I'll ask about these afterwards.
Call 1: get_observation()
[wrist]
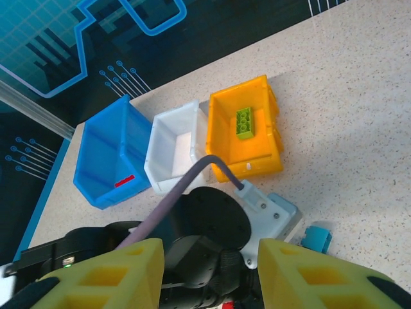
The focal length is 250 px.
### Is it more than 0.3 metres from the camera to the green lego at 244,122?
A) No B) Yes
B

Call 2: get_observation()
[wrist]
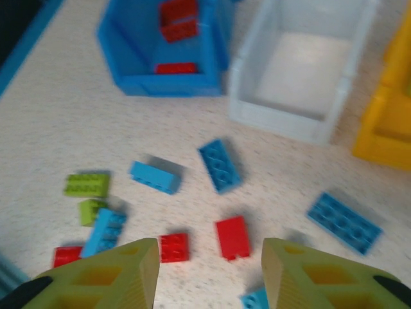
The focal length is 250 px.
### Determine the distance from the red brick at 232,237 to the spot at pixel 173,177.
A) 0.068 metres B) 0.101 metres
B

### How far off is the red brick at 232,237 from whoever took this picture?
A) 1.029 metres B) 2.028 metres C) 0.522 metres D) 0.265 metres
D

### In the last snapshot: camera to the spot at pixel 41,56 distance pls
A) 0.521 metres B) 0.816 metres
A

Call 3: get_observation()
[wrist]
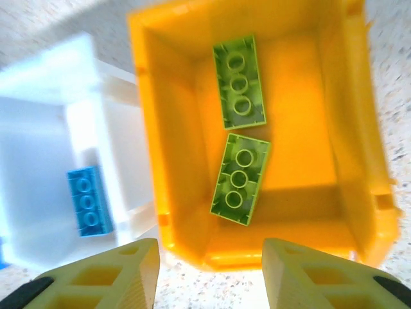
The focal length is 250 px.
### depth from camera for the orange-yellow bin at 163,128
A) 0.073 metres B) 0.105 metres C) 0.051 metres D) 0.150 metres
D

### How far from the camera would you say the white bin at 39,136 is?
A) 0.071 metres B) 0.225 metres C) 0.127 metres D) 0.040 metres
B

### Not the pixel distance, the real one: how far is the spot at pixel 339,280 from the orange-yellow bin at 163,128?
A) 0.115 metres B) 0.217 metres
A

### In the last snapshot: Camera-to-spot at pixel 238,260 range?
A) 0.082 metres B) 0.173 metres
B

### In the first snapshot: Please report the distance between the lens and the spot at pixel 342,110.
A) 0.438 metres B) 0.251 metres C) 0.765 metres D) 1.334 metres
A

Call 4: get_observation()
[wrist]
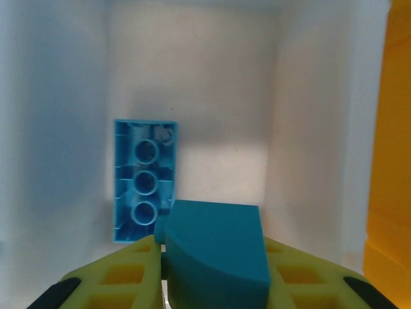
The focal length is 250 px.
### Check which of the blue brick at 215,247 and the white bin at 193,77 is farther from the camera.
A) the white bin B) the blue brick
A

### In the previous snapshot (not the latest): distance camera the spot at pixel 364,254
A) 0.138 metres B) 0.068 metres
A

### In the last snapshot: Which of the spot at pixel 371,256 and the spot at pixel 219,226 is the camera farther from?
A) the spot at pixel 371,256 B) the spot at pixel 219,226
A

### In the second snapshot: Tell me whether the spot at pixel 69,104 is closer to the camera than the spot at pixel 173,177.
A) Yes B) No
B

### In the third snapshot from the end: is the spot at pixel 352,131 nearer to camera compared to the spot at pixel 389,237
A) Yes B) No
B

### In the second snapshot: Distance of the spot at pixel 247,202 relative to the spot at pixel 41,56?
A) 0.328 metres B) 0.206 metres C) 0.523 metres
C

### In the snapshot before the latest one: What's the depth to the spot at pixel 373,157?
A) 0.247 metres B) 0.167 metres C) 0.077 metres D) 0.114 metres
D

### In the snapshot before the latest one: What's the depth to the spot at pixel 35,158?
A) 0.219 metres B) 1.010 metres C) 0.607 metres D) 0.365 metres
A

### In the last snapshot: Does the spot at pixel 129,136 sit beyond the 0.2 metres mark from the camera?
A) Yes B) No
B

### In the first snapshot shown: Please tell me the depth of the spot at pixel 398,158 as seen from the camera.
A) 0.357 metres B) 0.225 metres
A

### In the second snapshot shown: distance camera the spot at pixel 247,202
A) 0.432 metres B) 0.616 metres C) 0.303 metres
C

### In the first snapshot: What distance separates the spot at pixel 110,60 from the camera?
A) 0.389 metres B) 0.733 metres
B

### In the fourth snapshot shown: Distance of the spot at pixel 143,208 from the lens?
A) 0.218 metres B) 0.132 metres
B

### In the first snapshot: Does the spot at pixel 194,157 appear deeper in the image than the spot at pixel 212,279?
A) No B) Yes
B

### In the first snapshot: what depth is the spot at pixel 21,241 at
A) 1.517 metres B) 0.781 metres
B

